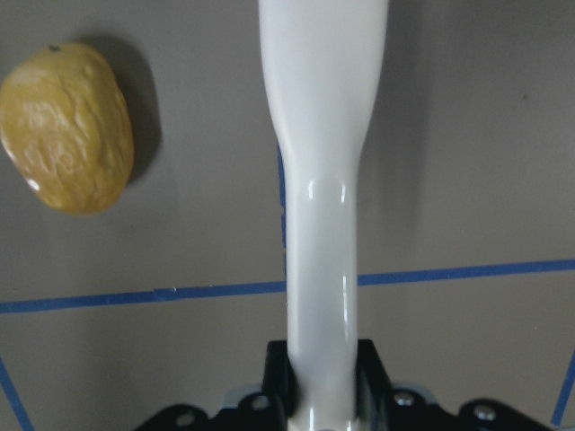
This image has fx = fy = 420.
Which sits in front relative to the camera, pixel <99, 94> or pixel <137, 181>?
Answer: pixel <99, 94>
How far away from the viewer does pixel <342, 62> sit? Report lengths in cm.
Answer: ~12.1 cm
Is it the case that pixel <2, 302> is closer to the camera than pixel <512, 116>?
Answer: no
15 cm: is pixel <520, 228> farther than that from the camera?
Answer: yes
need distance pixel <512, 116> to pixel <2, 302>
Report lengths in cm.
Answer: ~38.2 cm
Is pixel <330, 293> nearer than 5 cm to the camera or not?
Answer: no
